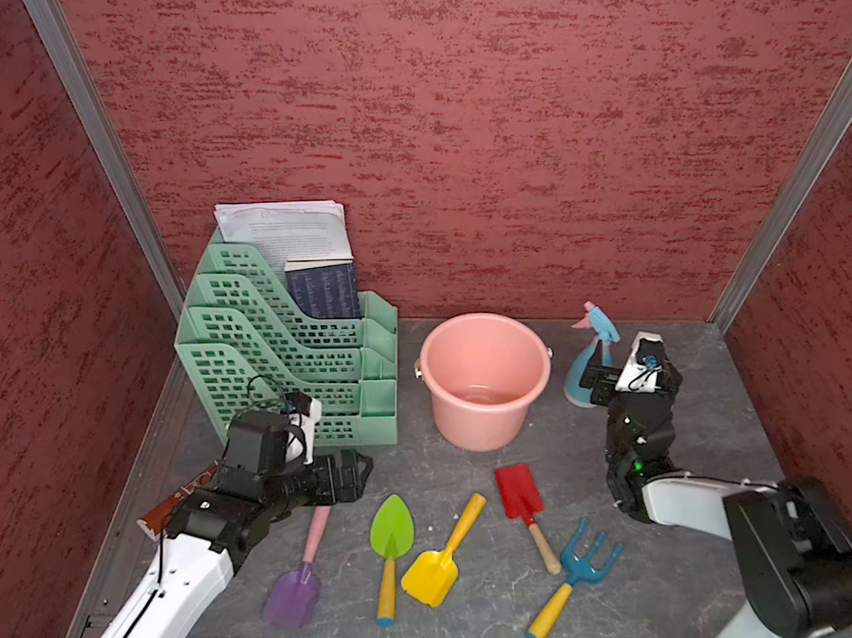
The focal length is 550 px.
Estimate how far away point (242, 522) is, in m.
0.548
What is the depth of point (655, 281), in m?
1.191
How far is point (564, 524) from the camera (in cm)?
93.5
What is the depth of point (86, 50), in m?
0.834
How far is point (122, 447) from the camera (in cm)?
102.3
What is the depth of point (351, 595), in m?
0.860
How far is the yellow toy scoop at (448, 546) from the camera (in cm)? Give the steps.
Real span: about 19.6 cm
Edges: (416, 599), (480, 494)
Span in the image = sqrt((480 - 416)^2 + (599 - 494)^2) = 123 px
Depth = focal length * real span / span in the image = 550 * 19.6 / 123 = 87.6 cm
